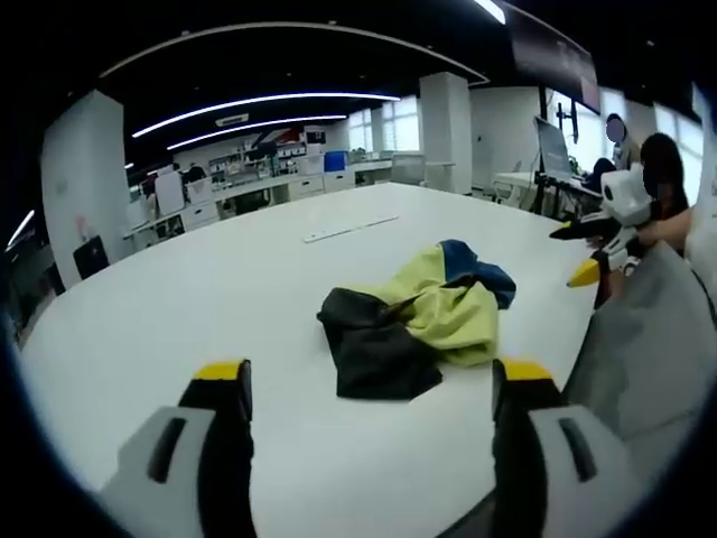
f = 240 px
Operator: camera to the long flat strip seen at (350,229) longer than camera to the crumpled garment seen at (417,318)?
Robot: Yes
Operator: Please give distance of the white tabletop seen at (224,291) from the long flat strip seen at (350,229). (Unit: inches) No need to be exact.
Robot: ~15 in
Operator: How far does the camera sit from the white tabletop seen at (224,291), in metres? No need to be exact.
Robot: 0.39 m or so.
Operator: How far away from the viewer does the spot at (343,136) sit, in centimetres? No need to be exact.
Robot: The spot at (343,136) sits about 647 cm away.
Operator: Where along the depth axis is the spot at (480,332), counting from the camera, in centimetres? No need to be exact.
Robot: Approximately 22 cm.
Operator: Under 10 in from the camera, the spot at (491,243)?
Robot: No
